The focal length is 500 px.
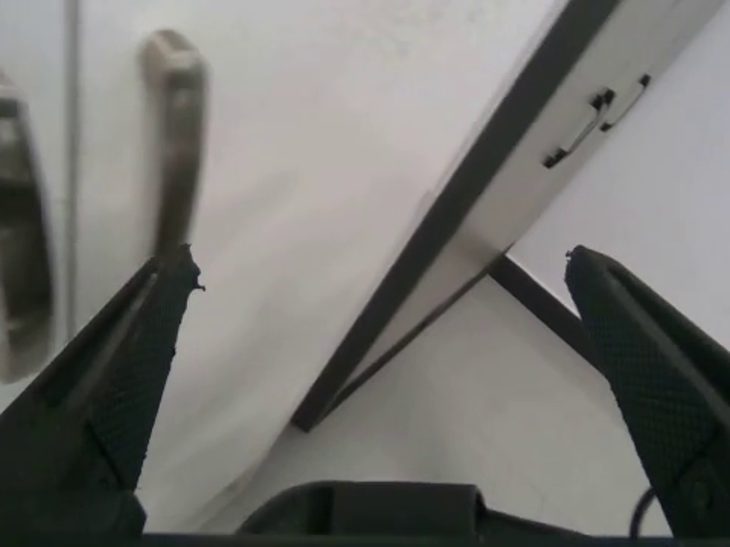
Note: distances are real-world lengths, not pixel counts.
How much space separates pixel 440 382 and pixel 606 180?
1.976 feet

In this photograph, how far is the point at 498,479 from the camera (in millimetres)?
998

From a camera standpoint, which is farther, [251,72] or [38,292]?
[251,72]

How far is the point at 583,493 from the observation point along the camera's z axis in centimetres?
105.5

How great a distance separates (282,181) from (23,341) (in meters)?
0.123

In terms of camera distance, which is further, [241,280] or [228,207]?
[241,280]

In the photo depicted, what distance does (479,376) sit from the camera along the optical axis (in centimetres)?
116.3

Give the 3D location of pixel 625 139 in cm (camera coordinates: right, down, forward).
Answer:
(57.1, -29.6, 111.3)

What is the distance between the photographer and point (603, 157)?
1.150 meters

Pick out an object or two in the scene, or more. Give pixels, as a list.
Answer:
- handle (175, 137)

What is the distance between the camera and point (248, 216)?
0.224 meters

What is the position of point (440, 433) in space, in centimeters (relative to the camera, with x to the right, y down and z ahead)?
(15.0, 32.4, 100.6)

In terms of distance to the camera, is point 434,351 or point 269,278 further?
point 434,351

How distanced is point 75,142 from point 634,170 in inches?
47.89

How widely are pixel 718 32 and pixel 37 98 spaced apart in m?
1.193

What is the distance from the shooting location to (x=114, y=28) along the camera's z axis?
0.416 ft

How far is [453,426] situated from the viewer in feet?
3.390

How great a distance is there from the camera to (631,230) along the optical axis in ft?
3.854
